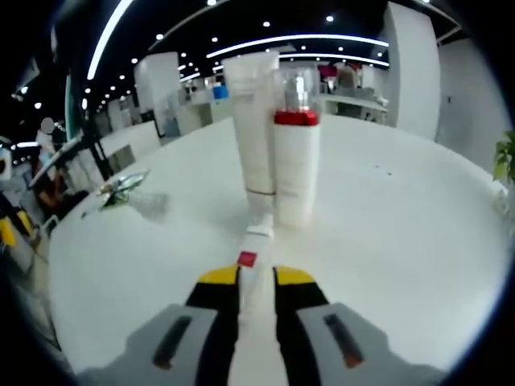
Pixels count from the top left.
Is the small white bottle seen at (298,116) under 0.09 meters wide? Yep.
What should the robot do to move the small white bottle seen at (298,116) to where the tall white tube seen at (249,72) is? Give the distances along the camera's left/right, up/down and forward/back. Left: 0.038 meters, up: 0.048 meters and forward: 0.005 meters.
